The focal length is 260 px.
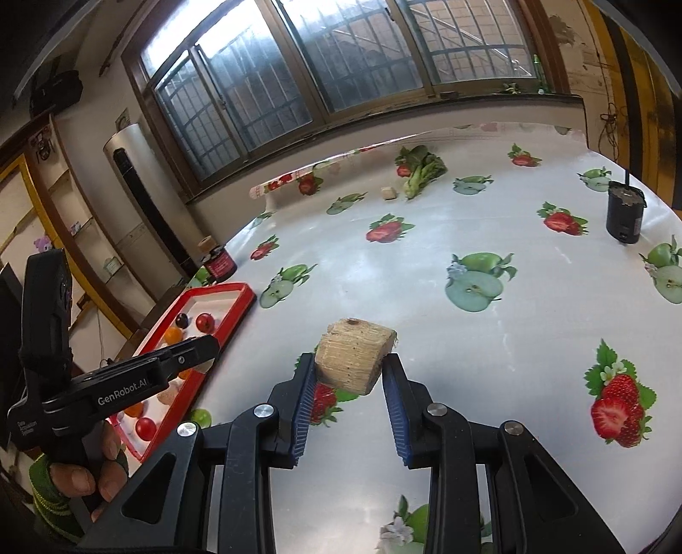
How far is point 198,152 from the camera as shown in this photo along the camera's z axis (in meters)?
1.75

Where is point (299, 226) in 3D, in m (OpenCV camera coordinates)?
(-0.103, -0.142, 0.538)

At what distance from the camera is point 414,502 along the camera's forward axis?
0.13 meters

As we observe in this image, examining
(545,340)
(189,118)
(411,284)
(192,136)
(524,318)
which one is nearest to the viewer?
(545,340)

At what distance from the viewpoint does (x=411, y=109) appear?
3.295ft

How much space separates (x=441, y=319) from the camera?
233 millimetres

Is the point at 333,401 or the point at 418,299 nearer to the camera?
the point at 333,401

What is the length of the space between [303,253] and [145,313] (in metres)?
2.13

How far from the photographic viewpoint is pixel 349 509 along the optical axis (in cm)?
13.7

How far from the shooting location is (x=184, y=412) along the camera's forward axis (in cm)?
24.5

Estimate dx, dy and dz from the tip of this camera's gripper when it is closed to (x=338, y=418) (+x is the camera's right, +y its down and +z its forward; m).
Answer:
(-0.009, 0.066, 0.069)

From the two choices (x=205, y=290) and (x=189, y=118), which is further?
(x=189, y=118)

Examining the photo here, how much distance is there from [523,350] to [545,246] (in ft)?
0.49

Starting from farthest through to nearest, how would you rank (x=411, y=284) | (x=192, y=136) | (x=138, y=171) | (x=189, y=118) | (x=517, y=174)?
1. (x=192, y=136)
2. (x=189, y=118)
3. (x=138, y=171)
4. (x=517, y=174)
5. (x=411, y=284)

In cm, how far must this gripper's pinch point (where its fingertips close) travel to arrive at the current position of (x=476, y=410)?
10.8

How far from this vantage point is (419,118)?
102.4 cm

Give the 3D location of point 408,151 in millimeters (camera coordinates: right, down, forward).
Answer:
(139, -327, 528)

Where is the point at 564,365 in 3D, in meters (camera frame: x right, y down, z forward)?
(0.170, 0.056, 0.147)

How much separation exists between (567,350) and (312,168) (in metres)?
0.58

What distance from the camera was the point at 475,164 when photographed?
1.516 feet

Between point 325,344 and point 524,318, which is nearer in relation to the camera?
point 325,344

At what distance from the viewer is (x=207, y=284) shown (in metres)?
0.51

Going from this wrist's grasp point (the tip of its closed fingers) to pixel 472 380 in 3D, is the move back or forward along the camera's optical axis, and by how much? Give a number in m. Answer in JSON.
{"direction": "forward", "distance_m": 0.050}

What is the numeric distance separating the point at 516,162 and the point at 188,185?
225.1cm

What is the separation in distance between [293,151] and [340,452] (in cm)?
154.8

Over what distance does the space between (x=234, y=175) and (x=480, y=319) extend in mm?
1869

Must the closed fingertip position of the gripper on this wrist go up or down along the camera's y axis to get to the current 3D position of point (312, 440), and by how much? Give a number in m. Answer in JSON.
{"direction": "down", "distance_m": 0.083}
